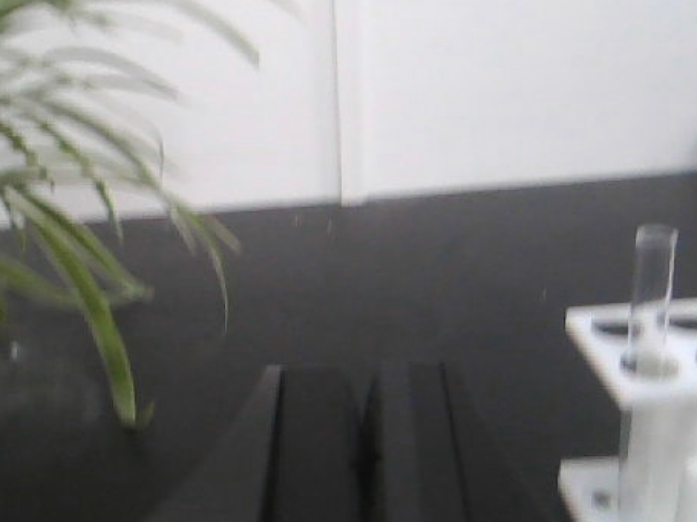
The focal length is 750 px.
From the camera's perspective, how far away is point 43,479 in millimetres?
416

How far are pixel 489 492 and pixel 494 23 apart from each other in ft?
2.55

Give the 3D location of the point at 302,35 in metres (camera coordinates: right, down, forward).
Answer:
(-0.047, -0.232, 0.770)

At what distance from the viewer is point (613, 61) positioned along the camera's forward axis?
0.83 metres

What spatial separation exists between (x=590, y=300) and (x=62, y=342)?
0.40 meters

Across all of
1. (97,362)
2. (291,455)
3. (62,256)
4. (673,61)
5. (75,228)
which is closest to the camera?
(291,455)

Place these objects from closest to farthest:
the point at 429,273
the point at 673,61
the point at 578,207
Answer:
the point at 429,273 < the point at 578,207 < the point at 673,61

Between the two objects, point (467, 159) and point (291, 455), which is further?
point (467, 159)

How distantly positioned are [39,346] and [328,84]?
40.1cm

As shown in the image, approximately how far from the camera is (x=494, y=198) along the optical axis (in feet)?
2.71

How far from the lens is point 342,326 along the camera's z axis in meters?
0.57

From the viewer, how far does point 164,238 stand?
2.468 feet

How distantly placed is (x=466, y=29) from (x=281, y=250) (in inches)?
12.39

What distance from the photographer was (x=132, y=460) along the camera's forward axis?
0.43 meters

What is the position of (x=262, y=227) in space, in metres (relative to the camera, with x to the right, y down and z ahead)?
(-0.088, -0.034, 0.770)

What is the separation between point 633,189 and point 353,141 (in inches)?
12.55

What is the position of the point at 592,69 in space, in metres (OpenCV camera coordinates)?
(0.272, -0.214, 0.834)

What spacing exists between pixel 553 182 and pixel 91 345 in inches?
21.79

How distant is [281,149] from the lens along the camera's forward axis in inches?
32.04

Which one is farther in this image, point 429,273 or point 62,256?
point 429,273

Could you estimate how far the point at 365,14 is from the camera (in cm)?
77.2

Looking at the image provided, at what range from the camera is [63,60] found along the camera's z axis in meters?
0.74

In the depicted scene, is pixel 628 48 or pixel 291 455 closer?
pixel 291 455
